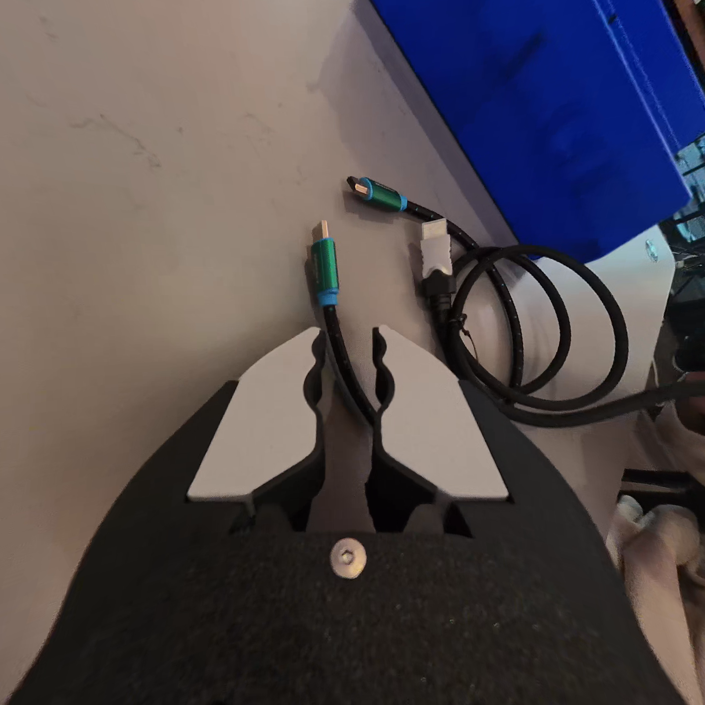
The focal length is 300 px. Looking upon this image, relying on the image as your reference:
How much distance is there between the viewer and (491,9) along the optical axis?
0.19 m

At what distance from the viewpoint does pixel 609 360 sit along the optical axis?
0.31 metres

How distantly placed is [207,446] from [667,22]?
486 millimetres

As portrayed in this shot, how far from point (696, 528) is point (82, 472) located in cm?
60.1

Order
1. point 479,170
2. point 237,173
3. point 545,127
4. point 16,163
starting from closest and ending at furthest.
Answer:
1. point 16,163
2. point 237,173
3. point 545,127
4. point 479,170

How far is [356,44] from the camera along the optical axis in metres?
0.22

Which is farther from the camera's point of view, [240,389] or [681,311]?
[681,311]

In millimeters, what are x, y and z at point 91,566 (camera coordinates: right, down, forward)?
(-45, 37, 51)

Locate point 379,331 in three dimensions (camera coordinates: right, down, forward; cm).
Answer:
(1.1, -0.9, 12.0)

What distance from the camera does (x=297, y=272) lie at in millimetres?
161

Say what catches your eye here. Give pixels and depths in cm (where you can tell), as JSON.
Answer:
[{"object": "silver plug", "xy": [437, 252], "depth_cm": 19.1}, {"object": "coiled cable", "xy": [534, 343]}, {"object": "blue bin", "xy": [553, 114], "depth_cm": 20.2}, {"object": "grey table", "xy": [152, 228], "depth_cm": 13.2}, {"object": "green plug", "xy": [323, 267], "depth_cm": 15.0}, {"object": "black braided HDMI cable", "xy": [339, 354]}]

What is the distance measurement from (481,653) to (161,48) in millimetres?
249

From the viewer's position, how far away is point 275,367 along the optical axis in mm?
100

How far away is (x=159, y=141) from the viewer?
0.14 meters

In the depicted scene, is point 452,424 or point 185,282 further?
point 185,282

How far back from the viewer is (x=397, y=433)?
0.08 m

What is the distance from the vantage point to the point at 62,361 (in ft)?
0.36

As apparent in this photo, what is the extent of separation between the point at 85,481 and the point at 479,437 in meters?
0.13
